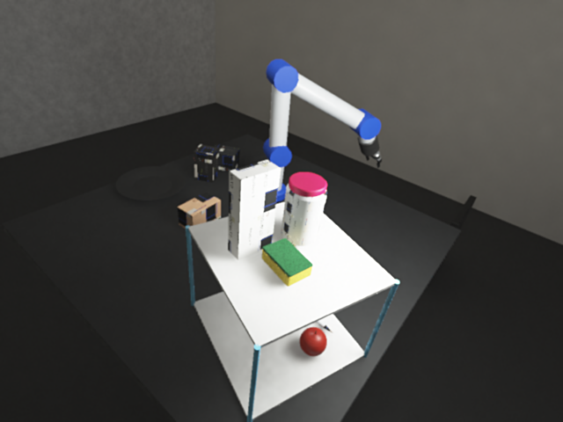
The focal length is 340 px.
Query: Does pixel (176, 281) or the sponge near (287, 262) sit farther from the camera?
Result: pixel (176, 281)
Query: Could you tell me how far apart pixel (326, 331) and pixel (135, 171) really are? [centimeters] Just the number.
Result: 93.9
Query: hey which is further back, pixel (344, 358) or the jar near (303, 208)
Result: pixel (344, 358)
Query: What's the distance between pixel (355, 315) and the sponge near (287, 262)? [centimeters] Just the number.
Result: 37.3
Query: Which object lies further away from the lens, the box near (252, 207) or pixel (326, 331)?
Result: pixel (326, 331)
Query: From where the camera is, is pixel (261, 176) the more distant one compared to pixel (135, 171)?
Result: Nope.
